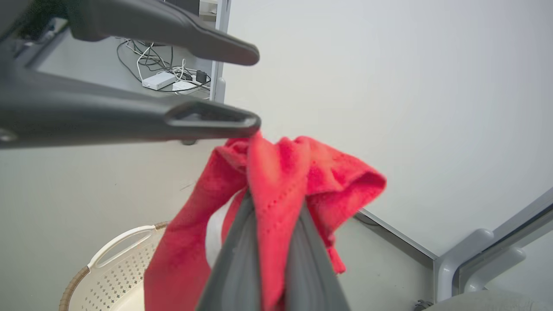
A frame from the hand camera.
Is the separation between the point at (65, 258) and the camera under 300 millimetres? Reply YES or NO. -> NO.
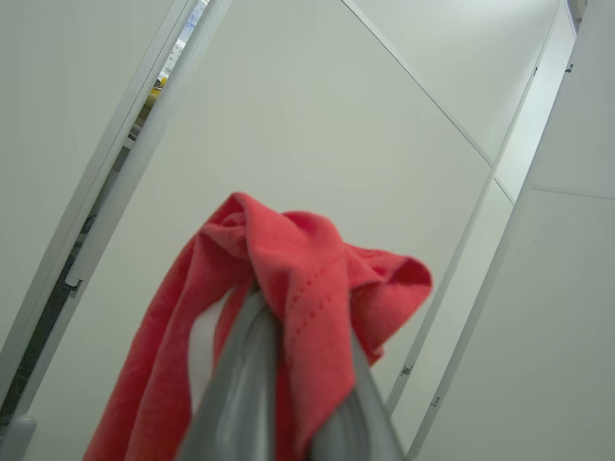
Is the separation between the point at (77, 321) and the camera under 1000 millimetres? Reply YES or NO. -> YES.
